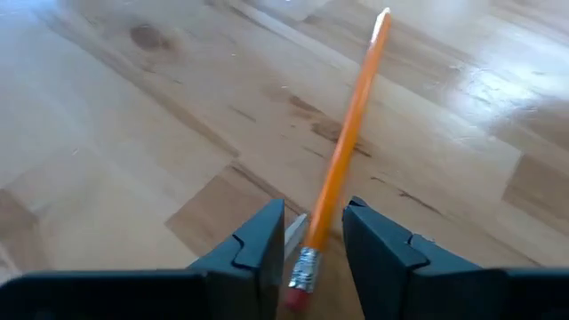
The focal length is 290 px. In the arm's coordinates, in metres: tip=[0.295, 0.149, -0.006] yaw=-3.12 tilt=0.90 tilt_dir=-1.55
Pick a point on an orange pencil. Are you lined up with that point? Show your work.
Orange pencil: pixel (305, 271)
Where the gripper would land if lowered straight down: (317, 216)
Gap right in the image: about -0.005 m
Gap up in the image: about -0.021 m
Image right, in the arm's axes = (cos(yaw), sin(yaw)) = (cos(-3.12), sin(-3.12)) = (-1.000, -0.022)
Image up, in the arm's axes = (-sin(yaw), cos(yaw)) = (0.022, -1.000)
Move = gap right * image right + gap up * image up = -0.005 * (-1.000, -0.022) + (-0.021) * (0.022, -1.000) = (0.005, 0.021) m
Target = tip + move = (0.295, 0.149) + (0.005, 0.021) = (0.300, 0.170) m
Distance to move = sqrt(0.005^2 + 0.021^2) = 0.022 m
Lined up (within 0.02 m)? 0.022 >= 0.02, so no
